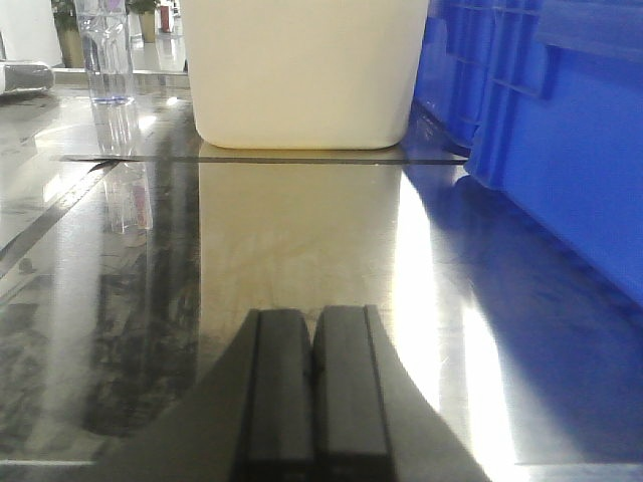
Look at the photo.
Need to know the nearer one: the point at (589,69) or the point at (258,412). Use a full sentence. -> Between the point at (258,412) and the point at (589,69), the nearer to the camera turns out to be the point at (258,412).
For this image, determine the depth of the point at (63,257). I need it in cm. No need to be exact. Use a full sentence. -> The z-distance from the camera to the point at (63,257) is 30 centimetres.
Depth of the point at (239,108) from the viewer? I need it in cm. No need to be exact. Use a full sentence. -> Measured from the camera, the point at (239,108) is 48 centimetres away.
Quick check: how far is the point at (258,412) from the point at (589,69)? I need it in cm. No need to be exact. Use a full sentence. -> The vector from the point at (258,412) to the point at (589,69) has a length of 28 centimetres.
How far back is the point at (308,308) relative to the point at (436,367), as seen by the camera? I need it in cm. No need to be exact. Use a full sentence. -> The depth of the point at (308,308) minus the depth of the point at (436,367) comes out to 4 centimetres.
